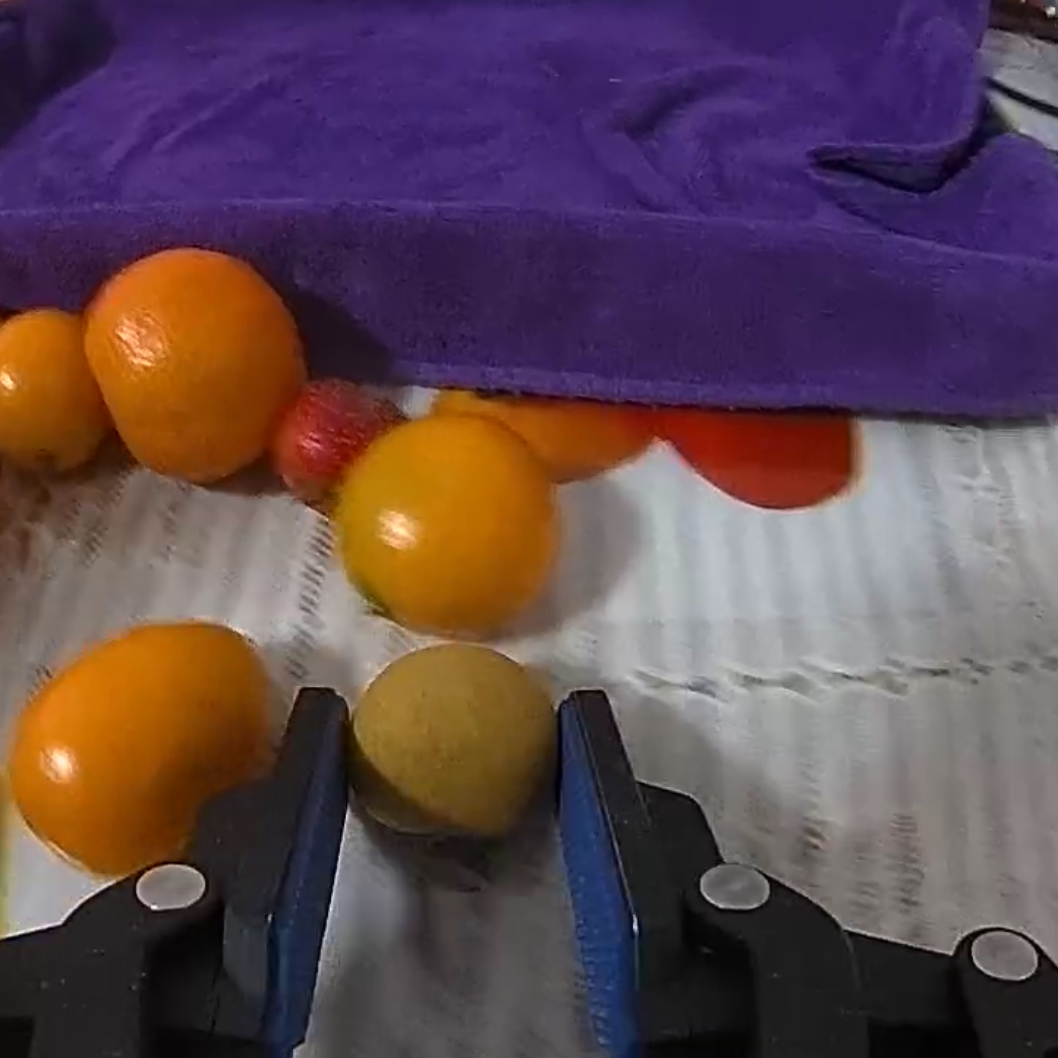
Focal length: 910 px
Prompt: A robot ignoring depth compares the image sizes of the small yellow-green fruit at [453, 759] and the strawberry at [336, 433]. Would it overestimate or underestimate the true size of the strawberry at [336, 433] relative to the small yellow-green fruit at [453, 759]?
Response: underestimate

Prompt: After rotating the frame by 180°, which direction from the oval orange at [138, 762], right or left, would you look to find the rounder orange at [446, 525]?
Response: left

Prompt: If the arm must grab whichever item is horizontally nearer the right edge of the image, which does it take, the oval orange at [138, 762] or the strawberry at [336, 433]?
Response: the strawberry

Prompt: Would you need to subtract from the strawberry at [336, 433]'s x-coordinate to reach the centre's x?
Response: no

